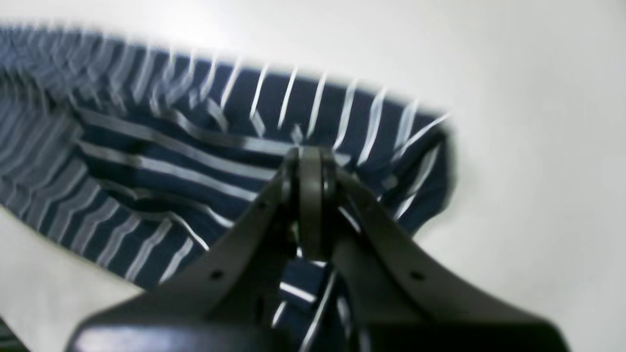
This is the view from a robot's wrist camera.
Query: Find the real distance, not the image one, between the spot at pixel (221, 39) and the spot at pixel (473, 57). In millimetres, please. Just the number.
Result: 248
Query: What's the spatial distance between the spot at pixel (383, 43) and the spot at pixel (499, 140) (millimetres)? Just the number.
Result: 138
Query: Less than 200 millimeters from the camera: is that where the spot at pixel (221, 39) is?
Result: Nope.
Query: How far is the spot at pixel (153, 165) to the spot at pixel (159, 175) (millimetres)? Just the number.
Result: 13
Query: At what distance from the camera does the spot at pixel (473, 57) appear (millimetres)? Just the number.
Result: 248
